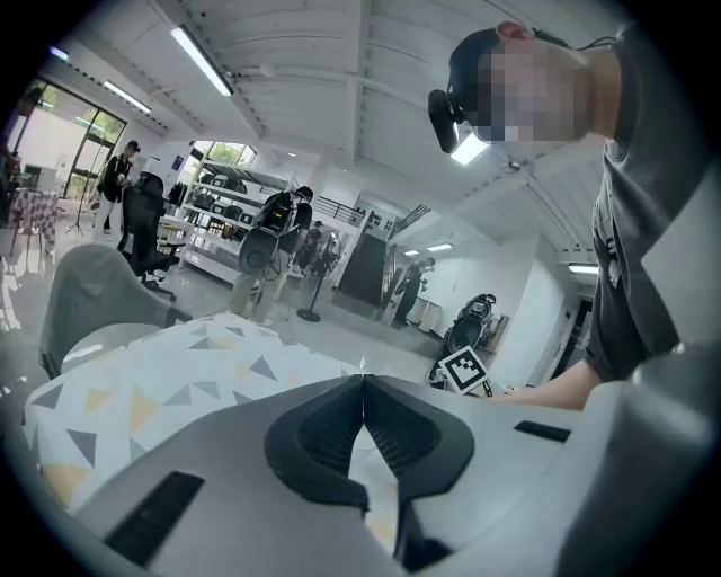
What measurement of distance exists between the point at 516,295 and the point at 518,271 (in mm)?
443

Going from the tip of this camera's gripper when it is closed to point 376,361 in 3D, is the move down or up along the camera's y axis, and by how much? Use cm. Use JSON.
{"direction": "down", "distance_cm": 98.1}

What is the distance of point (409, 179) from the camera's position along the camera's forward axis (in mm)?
2658

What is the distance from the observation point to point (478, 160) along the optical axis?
1.581m

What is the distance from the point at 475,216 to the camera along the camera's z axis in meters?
2.689

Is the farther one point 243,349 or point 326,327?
point 326,327

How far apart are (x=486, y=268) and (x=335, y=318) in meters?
3.184

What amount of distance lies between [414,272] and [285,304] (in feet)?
9.714

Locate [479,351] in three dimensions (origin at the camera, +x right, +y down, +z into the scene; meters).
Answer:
(1.995, 1.041, 2.426)

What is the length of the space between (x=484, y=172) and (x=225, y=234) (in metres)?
5.338

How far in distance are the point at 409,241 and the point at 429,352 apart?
9.037ft

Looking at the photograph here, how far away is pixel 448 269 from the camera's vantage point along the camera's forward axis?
13.089 feet

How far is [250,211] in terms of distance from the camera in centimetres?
225.1

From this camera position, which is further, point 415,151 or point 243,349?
point 415,151

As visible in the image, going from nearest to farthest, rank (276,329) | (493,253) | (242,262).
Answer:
(242,262) → (276,329) → (493,253)

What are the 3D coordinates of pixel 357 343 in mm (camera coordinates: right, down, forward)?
(-43, 871, 2663)

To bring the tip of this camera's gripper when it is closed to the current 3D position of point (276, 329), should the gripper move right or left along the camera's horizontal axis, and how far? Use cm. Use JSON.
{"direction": "left", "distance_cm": 104.4}

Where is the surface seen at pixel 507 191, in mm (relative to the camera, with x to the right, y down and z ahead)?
(1846, -1234, 1561)

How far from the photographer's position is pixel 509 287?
2345 mm

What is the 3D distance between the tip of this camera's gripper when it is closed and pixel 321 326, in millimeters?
2719

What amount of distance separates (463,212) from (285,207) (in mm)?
2763

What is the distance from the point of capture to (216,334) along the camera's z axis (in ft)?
1.409

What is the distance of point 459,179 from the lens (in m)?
2.101

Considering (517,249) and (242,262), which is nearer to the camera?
(242,262)

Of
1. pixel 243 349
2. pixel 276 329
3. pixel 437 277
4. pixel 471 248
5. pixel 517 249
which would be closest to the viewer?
pixel 243 349

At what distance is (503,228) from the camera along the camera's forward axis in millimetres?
2517

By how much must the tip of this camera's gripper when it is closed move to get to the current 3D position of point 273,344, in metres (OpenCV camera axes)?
(-0.306, 0.136, 0.421)
